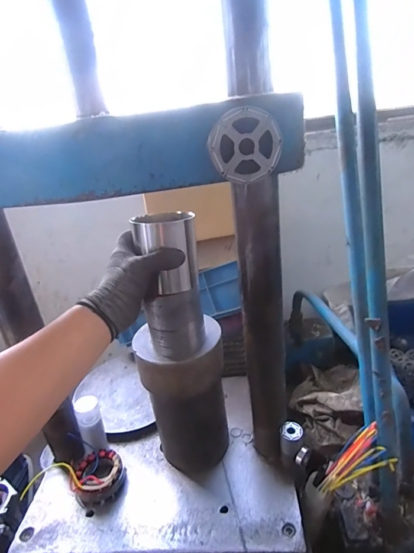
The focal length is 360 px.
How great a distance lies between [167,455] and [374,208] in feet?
1.796

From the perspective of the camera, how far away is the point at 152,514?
0.595 metres

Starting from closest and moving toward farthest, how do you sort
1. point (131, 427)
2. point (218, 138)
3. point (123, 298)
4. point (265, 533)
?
point (218, 138) → point (123, 298) → point (265, 533) → point (131, 427)

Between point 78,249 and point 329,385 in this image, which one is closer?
point 329,385

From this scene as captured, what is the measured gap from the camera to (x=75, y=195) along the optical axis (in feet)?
1.354

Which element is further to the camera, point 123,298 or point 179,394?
point 179,394

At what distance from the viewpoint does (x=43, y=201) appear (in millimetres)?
424

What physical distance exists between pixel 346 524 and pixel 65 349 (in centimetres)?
57.7

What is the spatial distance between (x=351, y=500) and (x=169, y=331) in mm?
470

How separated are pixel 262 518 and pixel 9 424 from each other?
43.5cm

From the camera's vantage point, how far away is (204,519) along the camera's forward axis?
57.8 centimetres

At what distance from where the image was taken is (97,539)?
1.875 ft

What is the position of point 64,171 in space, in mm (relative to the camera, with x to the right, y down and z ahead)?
(-159, -117, 402)

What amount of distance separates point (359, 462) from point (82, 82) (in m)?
0.695

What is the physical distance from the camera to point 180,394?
22.21 inches

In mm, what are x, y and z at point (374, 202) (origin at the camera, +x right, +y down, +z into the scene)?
(228, -101, 494)

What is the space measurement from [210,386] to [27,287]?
0.331m

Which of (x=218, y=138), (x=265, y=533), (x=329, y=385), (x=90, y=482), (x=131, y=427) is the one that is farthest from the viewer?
(x=329, y=385)

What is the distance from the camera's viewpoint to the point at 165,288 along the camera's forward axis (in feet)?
1.698

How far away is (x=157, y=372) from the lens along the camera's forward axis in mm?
556

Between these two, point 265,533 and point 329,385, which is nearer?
point 265,533

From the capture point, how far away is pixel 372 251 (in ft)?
1.652

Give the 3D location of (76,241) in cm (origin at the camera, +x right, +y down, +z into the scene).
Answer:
(-42.0, -11.3, 116.3)
